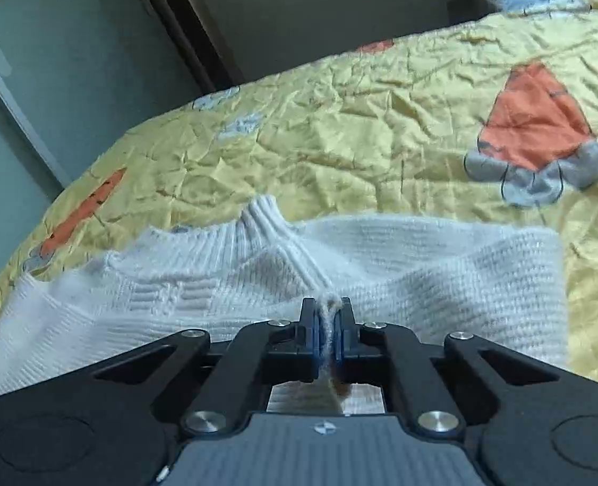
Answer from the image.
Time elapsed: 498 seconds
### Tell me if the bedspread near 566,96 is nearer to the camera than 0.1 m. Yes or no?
No

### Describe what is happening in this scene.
A black two-fingered gripper is pinching a fold of a pale knitted garment. The garment is spread out on a yellow patterned cover, with a plain grey-green area behind it.

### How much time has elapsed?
498 seconds

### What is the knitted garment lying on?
A patterned bed cover

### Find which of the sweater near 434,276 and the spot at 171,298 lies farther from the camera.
The spot at 171,298

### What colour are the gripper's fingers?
The gripper's fingers are black.

